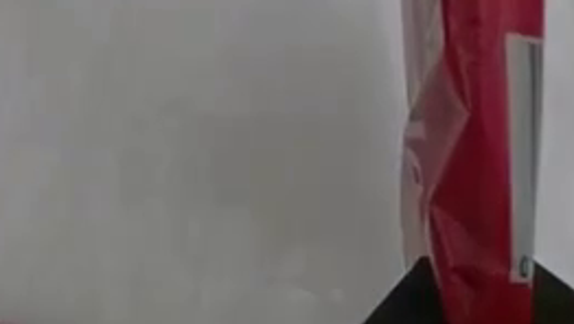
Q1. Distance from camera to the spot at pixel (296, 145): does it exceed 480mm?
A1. no

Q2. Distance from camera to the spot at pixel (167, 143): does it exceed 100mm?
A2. yes

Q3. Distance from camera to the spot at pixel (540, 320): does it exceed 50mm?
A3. yes

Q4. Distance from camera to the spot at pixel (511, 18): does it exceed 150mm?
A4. no

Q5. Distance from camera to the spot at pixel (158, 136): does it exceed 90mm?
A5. yes

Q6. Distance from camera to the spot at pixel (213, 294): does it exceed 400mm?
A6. no

